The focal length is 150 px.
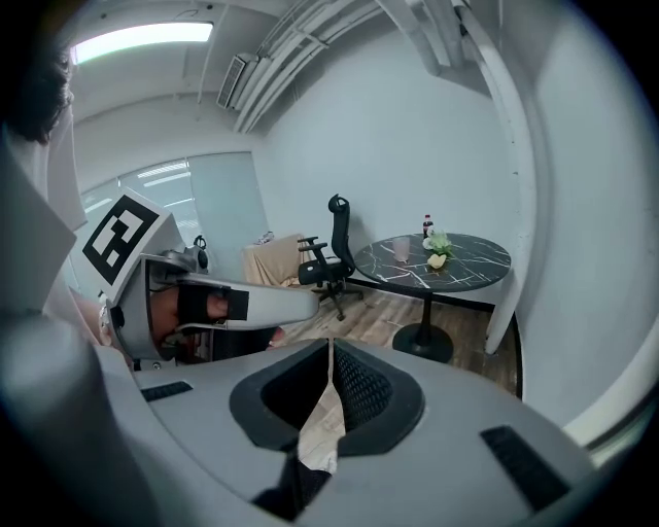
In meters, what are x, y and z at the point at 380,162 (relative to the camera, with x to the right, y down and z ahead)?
(0.447, -0.919, 1.235)

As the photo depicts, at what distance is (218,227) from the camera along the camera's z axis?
6.830ft

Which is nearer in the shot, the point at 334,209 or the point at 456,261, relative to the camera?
the point at 456,261

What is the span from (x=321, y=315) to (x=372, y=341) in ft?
1.977

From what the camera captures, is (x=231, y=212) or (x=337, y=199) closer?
(x=337, y=199)

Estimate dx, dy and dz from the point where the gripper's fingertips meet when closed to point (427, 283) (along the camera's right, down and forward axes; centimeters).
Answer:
(32.4, 1.4, 35.5)

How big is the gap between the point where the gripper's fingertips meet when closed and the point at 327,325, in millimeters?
1380

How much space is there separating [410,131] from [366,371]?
1.549m

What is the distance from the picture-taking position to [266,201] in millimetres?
2559

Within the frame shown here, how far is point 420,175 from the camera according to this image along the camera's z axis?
1.058 m

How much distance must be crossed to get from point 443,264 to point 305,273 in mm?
1179

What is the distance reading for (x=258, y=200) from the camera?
2505mm

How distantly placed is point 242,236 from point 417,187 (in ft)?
8.294

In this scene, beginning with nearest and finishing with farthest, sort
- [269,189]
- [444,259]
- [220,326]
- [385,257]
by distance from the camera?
[220,326] → [444,259] → [385,257] → [269,189]

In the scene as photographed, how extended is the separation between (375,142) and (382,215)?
27.32 inches

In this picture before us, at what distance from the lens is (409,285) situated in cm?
47.9

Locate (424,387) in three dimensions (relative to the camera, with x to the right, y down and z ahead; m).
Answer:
(0.038, 0.051, 0.048)

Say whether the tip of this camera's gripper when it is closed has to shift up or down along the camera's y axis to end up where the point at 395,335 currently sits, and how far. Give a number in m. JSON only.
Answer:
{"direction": "down", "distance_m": 0.509}

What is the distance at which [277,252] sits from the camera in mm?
2183

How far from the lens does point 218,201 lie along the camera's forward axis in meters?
2.021

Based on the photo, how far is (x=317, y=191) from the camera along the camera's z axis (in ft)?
6.093

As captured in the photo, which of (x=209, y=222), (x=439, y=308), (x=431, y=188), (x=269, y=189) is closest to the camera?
(x=431, y=188)

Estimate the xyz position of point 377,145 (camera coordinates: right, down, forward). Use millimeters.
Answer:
(418, -1066, 1185)

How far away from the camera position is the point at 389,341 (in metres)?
1.071

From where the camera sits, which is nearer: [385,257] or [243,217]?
[385,257]

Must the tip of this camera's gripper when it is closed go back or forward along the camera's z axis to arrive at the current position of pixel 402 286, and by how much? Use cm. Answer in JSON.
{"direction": "forward", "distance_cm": 38.9}

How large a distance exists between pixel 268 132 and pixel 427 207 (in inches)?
108.21
